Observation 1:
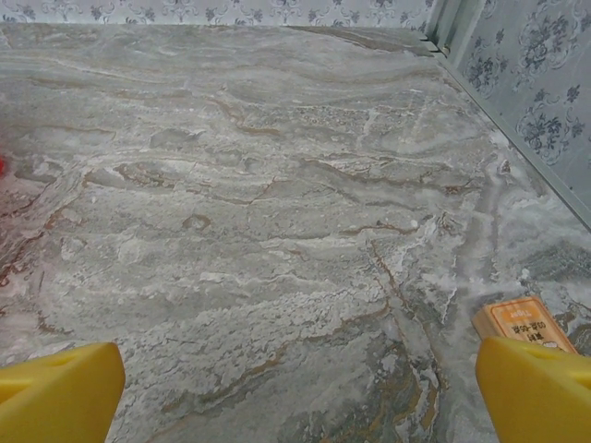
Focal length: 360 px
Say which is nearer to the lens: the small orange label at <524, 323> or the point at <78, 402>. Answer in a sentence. That's the point at <78, 402>.
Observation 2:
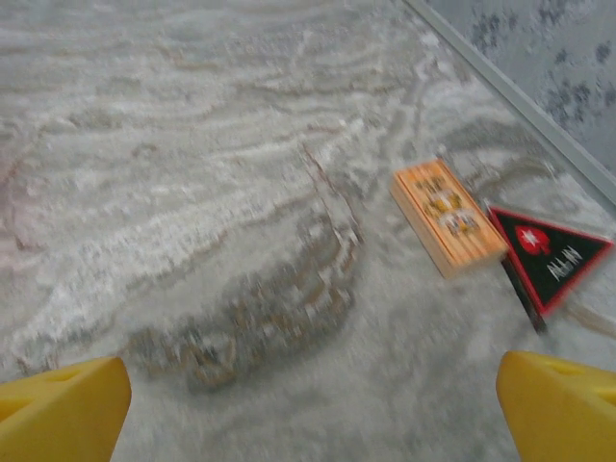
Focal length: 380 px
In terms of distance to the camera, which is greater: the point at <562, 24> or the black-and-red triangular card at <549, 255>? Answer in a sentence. The point at <562, 24> is more distant.
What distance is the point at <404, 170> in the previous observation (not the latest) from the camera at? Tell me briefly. Approximately 24.1 centimeters.
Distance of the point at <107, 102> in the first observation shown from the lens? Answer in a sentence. The camera is 26.3 centimeters from the point at <107, 102> in the first observation shown.
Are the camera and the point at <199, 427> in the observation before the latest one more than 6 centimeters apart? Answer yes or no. Yes
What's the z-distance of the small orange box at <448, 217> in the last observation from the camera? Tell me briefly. Depth: 17.9 centimeters.
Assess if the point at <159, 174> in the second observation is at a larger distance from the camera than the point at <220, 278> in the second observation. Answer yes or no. Yes
